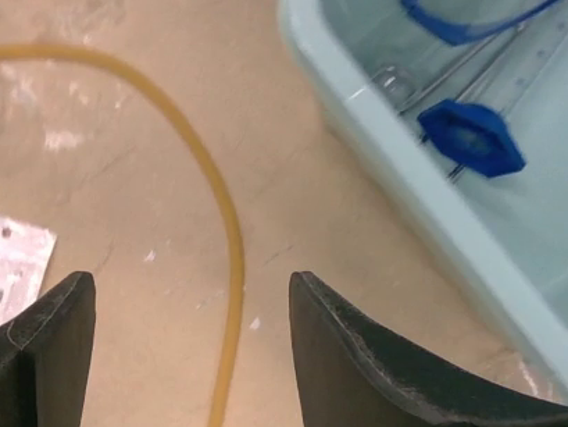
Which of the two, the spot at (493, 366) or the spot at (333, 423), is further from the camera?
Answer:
spot at (493, 366)
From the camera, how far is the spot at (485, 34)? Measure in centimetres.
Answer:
35.8
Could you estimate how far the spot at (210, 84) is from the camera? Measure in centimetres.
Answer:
35.2
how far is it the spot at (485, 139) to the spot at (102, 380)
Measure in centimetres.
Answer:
24.4
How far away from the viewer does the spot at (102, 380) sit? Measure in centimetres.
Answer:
33.6
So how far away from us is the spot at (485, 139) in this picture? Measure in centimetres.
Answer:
31.6
